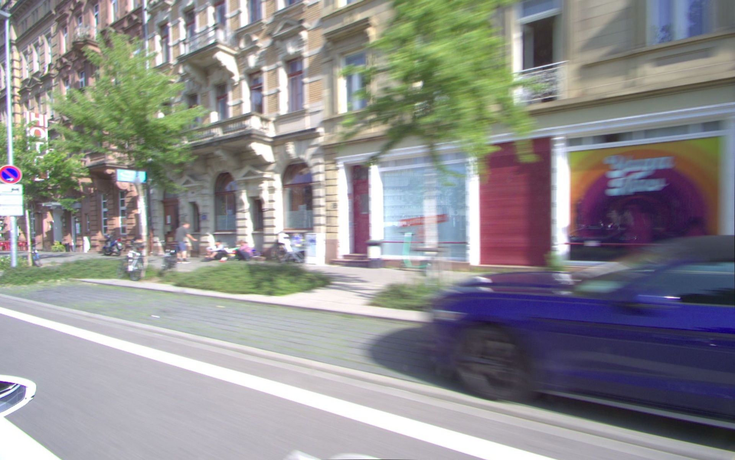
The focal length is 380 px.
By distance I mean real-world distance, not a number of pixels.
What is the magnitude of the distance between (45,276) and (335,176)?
1016 cm

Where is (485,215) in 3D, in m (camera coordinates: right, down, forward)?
(3.46, -0.61, 11.10)

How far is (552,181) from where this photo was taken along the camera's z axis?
10.1m

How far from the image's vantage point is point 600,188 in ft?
31.5

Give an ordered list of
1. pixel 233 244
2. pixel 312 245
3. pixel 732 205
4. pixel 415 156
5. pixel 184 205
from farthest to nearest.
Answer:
pixel 184 205, pixel 233 244, pixel 312 245, pixel 415 156, pixel 732 205

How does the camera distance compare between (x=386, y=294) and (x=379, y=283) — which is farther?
(x=379, y=283)

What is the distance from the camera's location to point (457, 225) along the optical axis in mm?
11694

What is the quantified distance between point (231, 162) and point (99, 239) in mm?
14415

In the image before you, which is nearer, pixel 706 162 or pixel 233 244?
pixel 706 162

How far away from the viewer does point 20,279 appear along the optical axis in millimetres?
12005

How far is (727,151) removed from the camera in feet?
27.1

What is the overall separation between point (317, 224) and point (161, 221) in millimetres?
11156

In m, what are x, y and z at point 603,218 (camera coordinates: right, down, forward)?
(6.01, -0.46, 9.58)

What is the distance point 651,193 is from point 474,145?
5.28m

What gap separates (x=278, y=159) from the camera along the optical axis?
15274 mm

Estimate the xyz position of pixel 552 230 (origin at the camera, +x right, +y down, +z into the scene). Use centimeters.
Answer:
(497, -18, 1014)

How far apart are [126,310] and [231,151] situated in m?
9.90

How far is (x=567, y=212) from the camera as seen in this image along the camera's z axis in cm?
998

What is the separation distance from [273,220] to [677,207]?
1303 cm

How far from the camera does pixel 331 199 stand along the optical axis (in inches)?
548

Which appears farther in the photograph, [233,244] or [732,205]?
[233,244]

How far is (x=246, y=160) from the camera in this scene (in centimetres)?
1633

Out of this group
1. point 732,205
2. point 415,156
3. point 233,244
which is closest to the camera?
point 732,205
